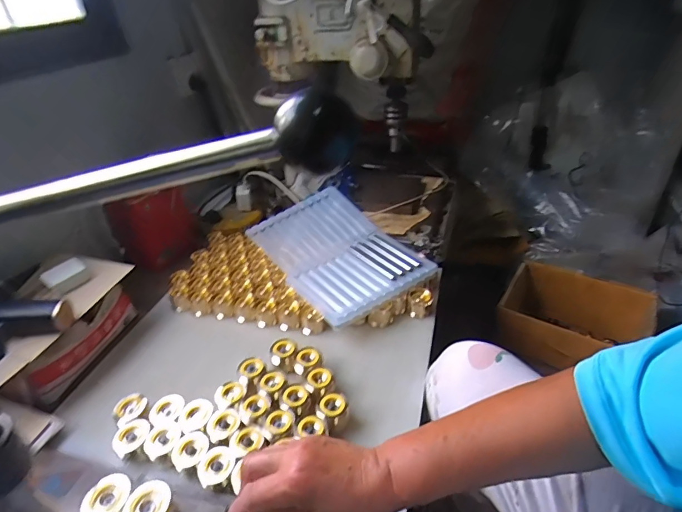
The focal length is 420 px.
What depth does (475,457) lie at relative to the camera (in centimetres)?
34.3

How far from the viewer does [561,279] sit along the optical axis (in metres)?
1.083

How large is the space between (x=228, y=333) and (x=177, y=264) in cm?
25.8

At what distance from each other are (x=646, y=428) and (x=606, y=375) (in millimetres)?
47

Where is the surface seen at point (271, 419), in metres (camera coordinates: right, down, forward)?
(-0.088, 0.207, 0.533)

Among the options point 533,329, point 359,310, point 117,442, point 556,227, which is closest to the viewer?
point 117,442

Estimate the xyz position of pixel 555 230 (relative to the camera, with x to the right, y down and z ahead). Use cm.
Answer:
(57.7, -6.8, 113.4)

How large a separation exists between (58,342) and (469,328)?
1069mm

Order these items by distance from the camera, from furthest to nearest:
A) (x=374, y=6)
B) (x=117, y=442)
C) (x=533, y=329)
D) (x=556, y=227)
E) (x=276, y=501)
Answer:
(x=556, y=227) > (x=533, y=329) > (x=374, y=6) > (x=117, y=442) > (x=276, y=501)

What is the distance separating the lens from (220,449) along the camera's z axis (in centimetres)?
49.2

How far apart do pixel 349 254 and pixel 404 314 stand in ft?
0.505

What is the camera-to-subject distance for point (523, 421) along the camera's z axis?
0.349 meters

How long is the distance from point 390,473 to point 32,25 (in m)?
0.835

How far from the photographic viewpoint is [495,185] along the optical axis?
1160mm

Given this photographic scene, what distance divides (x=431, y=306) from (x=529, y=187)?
0.623 meters

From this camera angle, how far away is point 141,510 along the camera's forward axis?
15.01 inches

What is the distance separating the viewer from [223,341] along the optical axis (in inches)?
27.90

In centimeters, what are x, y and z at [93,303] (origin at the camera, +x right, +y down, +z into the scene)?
(-39.6, 7.6, 67.6)

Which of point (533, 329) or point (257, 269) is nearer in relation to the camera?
point (257, 269)

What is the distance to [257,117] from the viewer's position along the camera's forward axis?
1022 mm

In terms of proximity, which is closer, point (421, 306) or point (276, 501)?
point (276, 501)

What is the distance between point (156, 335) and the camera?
2.379 ft

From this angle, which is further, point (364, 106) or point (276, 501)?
point (364, 106)
